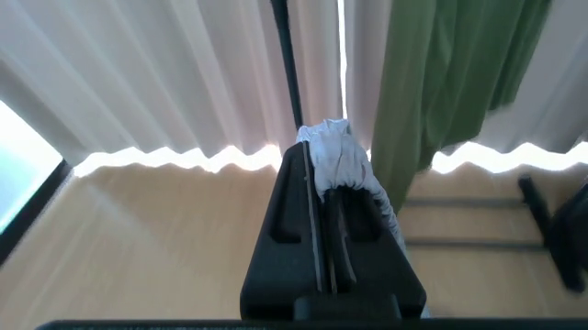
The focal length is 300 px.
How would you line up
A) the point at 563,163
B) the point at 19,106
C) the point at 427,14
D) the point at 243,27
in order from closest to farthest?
the point at 427,14
the point at 243,27
the point at 563,163
the point at 19,106

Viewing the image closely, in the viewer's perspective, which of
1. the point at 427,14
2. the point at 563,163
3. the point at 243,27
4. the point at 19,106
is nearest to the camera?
the point at 427,14

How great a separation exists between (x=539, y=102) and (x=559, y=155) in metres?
0.279

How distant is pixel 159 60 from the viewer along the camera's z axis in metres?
0.976

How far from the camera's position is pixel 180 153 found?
53.05 inches

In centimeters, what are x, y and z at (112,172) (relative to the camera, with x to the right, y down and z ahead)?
(-90.9, 3.6, 149.6)

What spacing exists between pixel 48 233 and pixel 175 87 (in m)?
0.939

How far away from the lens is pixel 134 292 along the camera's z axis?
108.4 cm

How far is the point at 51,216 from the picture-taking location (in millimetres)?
1378

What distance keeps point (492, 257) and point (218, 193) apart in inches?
41.54

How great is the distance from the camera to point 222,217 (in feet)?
4.029

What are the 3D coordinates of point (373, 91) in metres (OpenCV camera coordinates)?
(0.260, -0.239, 0.949)

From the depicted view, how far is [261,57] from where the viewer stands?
2.984 feet

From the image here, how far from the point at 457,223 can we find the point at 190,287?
3.235ft

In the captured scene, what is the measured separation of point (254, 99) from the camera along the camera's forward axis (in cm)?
103.6

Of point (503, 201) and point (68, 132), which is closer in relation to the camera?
point (503, 201)

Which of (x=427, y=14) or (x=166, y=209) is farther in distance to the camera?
(x=166, y=209)

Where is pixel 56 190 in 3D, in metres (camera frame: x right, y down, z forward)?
(-1.138, 0.118, 1.419)

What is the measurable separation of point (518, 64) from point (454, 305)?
0.697 metres

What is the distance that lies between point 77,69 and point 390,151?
1.151 metres

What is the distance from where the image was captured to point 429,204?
1115 millimetres

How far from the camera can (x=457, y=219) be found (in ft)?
3.486

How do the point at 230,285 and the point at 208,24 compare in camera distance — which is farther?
the point at 230,285
